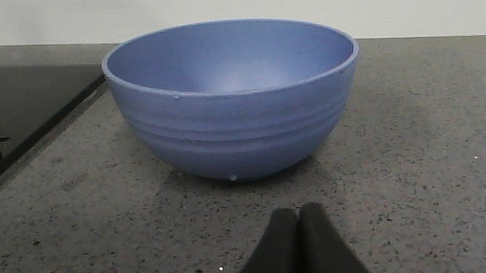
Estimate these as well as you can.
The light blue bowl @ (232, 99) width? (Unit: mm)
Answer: 123
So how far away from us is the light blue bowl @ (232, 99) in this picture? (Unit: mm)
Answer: 218
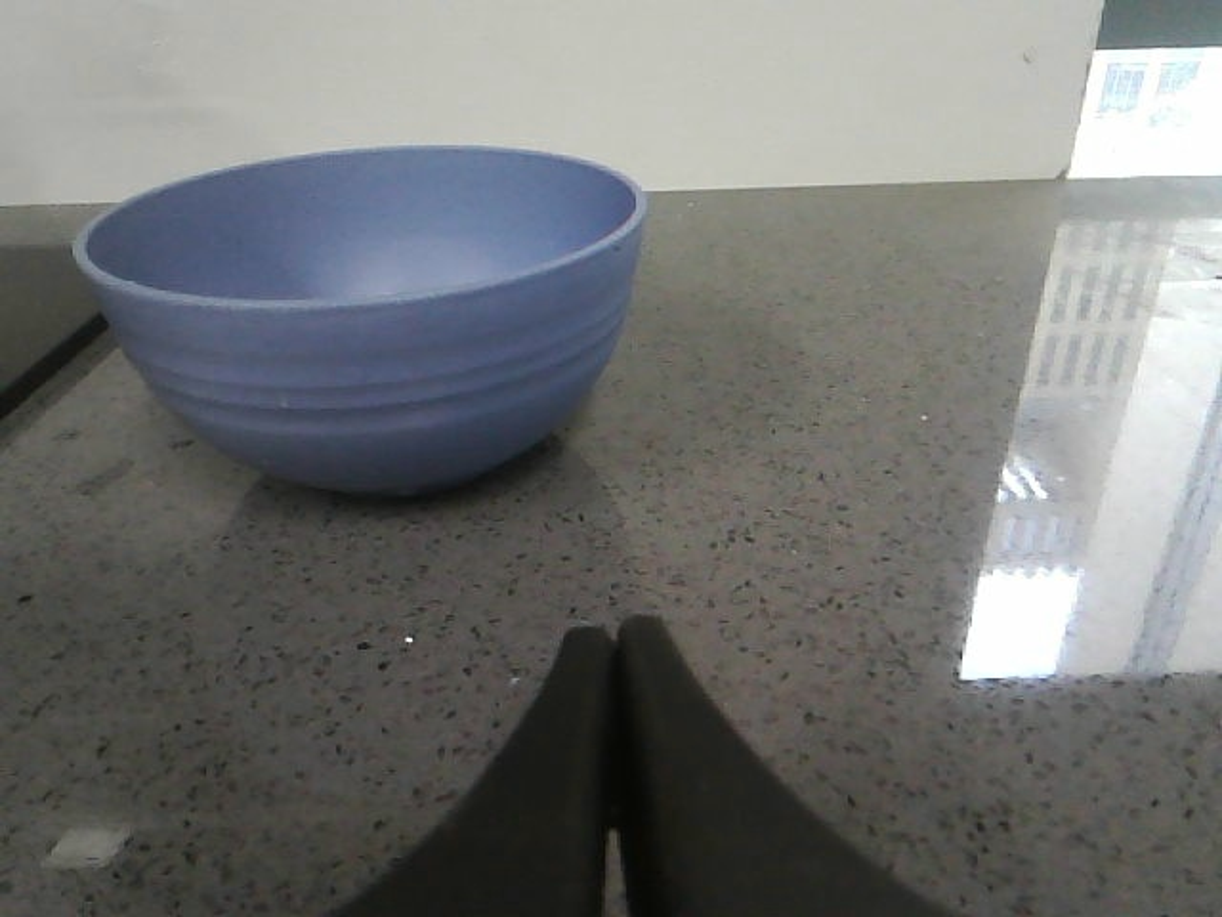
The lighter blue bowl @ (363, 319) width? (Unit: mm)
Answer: 120
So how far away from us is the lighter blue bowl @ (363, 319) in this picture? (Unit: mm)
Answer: 203
